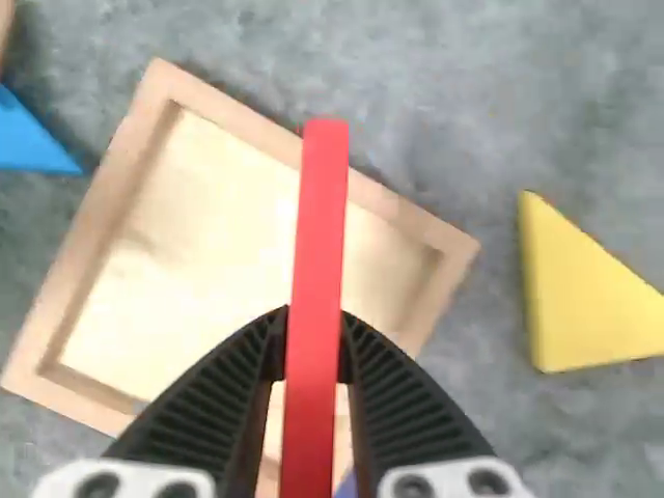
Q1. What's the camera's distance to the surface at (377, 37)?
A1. about 161 millimeters

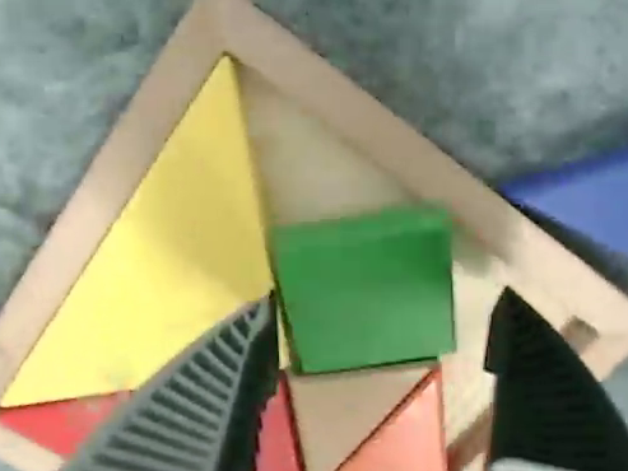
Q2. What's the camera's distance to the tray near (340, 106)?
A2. about 103 millimeters

